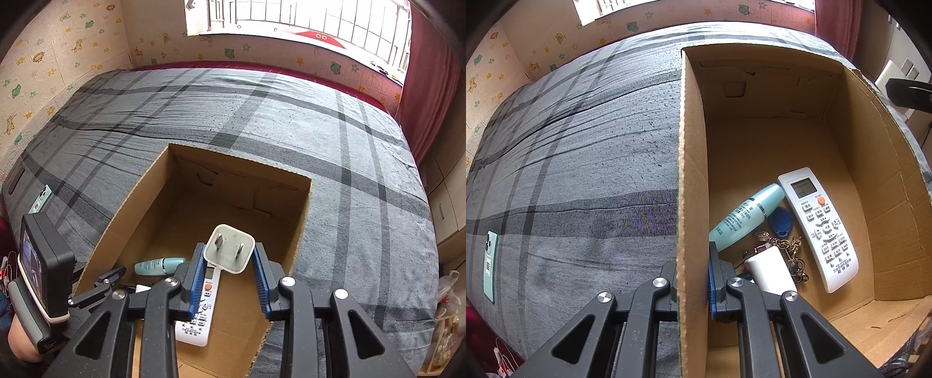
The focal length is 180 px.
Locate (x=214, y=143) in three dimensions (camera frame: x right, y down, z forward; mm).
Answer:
(-38, -142, 420)

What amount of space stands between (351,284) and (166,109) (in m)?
0.71

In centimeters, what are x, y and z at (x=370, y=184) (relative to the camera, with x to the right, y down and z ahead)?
(34.5, -4.3, 34.2)

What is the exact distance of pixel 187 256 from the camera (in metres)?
0.27

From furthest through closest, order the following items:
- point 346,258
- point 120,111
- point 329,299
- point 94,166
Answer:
point 120,111, point 94,166, point 346,258, point 329,299

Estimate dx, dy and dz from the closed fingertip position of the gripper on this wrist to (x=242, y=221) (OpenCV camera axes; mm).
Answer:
(19, -2, 174)

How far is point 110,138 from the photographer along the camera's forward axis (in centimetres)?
47.9

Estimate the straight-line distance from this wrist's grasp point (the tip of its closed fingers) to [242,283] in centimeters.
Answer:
14.8

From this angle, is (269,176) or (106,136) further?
(106,136)

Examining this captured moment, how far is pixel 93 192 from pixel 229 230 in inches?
16.85

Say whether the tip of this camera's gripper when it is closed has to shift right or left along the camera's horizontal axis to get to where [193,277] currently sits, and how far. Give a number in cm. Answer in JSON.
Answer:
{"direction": "left", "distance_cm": 1.9}

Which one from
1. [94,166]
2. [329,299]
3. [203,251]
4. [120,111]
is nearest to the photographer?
[329,299]

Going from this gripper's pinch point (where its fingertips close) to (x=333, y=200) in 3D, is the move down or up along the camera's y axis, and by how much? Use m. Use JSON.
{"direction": "up", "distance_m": 0.038}

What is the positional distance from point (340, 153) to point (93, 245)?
62.1 cm

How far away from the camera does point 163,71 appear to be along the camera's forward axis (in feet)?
2.53

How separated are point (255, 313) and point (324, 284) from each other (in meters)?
0.12

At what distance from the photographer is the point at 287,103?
0.52 meters

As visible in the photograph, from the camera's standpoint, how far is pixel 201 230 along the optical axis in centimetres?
29.8

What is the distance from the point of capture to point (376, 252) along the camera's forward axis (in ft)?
0.83

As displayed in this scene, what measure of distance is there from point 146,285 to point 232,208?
202 mm

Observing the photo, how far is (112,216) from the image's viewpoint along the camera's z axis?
0.32 metres

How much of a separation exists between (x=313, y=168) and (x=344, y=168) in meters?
0.09

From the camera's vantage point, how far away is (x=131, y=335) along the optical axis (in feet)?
0.17

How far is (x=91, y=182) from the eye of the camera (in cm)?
37.6

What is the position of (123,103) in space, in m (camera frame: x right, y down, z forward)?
(-0.481, -0.445, 0.618)

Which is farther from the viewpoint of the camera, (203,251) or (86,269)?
(86,269)

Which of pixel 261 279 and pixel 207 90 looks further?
pixel 207 90
